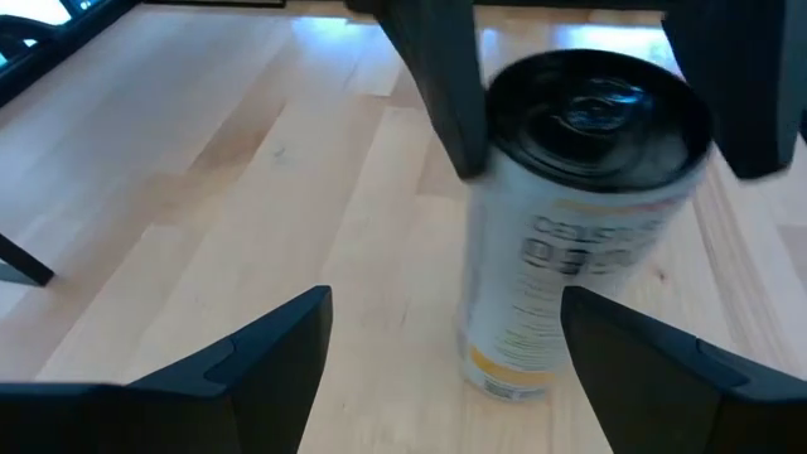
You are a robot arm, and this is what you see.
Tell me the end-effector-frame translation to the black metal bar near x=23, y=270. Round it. The gripper should go 25cm to the left, 5cm down and 13cm forward.
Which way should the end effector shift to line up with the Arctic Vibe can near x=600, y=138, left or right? Easy: right.
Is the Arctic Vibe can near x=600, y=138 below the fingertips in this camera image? No.
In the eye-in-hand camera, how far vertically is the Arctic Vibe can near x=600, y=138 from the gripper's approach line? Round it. 4cm up in the wrist view.
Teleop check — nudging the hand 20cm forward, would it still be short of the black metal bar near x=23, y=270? No
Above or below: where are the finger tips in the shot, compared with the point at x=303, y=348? In the shot, the finger tips are above the point at x=303, y=348.
